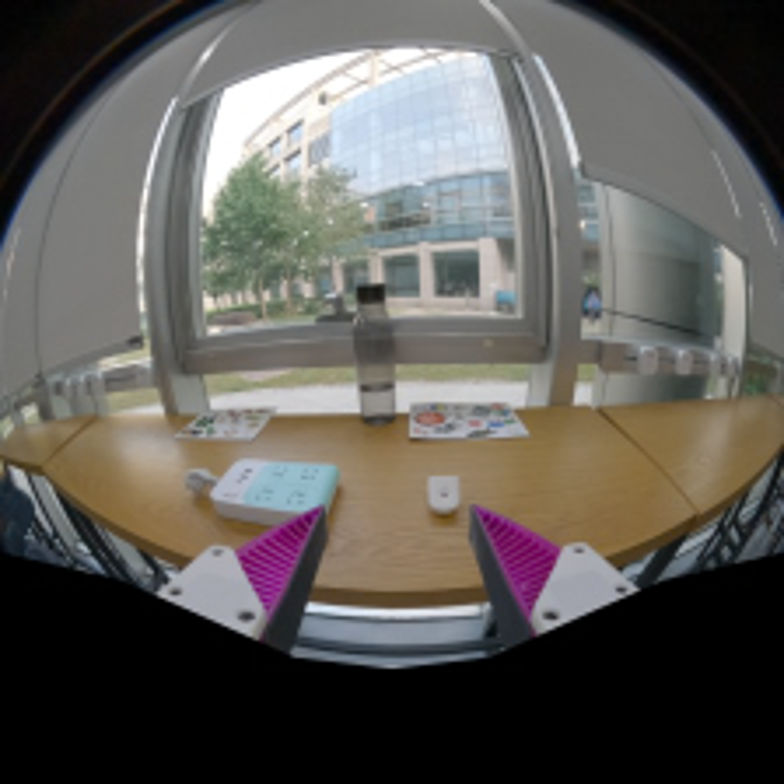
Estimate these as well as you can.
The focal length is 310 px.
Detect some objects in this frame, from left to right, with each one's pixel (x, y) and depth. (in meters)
- colorful sticker sheet: [243, 425], 0.585 m
- green tree: [253, 225], 0.624 m
- white blue power strip: [271, 491], 0.339 m
- green tree: [330, 218], 0.617 m
- clear water bottle: [372, 327], 0.513 m
- colorful sticker sheet: [425, 418], 0.577 m

